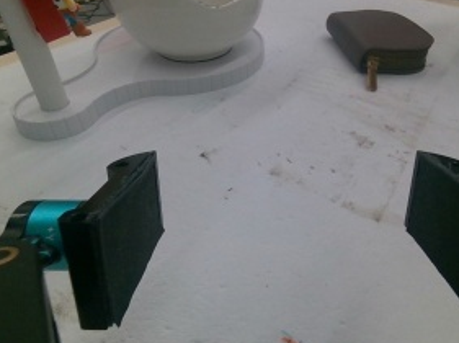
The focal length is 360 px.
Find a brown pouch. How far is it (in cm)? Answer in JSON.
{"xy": [371, 35], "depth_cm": 35.5}
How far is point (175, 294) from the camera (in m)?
0.167
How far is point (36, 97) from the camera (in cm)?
25.7
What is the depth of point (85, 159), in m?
0.240
